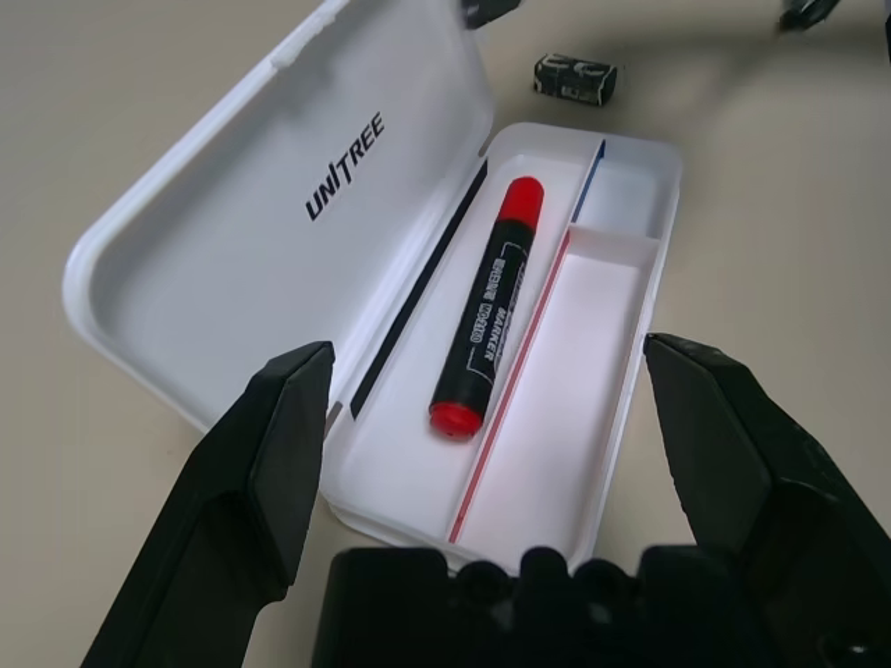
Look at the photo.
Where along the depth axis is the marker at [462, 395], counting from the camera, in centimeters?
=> Roughly 17.7 centimeters.
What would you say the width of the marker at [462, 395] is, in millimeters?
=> Roughly 17 millimeters.
